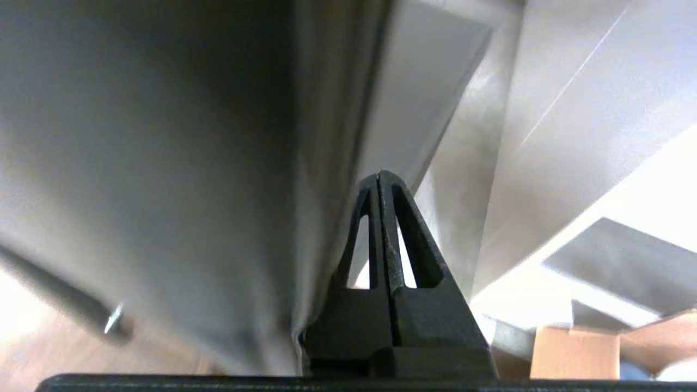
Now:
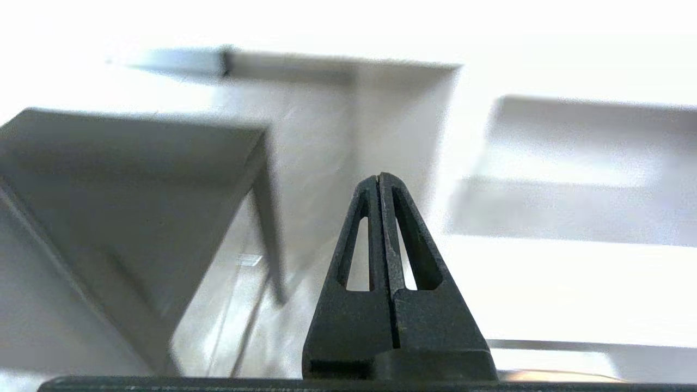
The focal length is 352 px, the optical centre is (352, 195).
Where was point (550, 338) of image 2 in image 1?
out of view
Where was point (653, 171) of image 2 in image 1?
out of view
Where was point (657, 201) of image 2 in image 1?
out of view
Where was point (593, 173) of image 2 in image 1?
out of view
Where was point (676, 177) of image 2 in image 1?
out of view
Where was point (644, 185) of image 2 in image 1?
out of view
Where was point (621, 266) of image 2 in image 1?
out of view
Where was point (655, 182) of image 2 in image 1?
out of view
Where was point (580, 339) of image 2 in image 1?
out of view
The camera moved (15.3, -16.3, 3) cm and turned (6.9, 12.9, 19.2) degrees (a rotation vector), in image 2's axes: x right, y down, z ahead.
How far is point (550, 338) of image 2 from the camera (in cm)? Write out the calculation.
Same point in image 1: out of view, so can't triangulate
Estimated depth ≈ 44.5 cm
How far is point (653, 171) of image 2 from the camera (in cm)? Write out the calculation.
Same point in image 1: out of view, so can't triangulate
Estimated depth ≈ 67.8 cm
